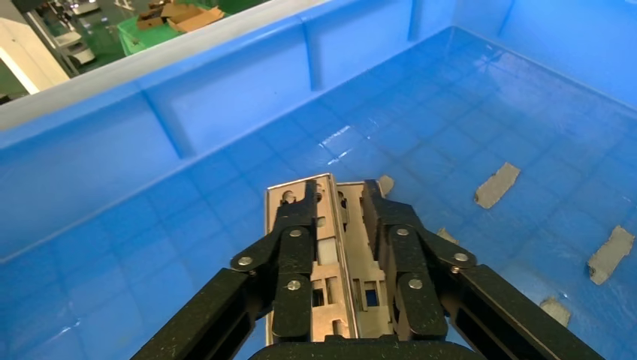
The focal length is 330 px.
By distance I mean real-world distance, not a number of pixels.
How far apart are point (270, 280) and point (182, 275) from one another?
4.29 inches

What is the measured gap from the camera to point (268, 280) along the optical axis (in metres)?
0.110

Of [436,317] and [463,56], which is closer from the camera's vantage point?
[436,317]

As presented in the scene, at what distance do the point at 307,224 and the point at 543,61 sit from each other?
0.315 m

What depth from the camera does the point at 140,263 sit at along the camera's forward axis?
0.201m

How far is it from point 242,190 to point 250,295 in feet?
0.454

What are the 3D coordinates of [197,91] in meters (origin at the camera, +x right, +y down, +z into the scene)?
(-0.082, -0.062, 0.218)

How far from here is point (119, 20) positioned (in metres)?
2.567

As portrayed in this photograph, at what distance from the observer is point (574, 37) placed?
283 mm

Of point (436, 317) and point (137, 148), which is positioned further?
point (137, 148)

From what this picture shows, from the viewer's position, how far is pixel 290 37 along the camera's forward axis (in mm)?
238

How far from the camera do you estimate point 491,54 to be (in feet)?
1.070

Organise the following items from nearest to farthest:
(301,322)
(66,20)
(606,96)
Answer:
(301,322), (606,96), (66,20)

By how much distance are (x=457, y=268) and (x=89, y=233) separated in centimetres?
22.6

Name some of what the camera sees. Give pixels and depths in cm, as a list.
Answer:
- blue tray (226, 98): 23.6 cm

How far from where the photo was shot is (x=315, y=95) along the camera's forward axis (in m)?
0.290

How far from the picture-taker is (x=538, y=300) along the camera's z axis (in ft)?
0.589

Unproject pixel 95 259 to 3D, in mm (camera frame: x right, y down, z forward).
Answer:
(-140, 47, 203)
